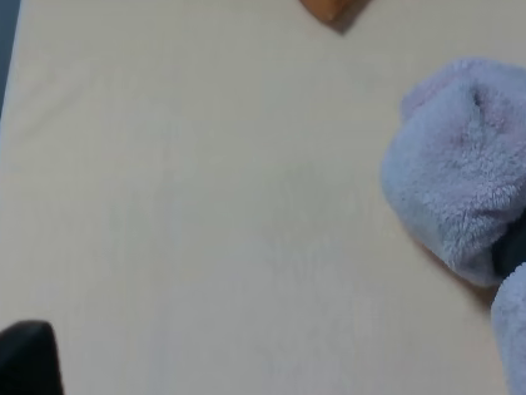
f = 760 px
Input: At what distance from the camera does the towel @ (490, 136) appear?
Output: The depth is 0.317 m.
Input: How far do the fingertips need to slide left or right to match up with the towel @ (490, 136)?
Output: Looks like 0.057 m right.
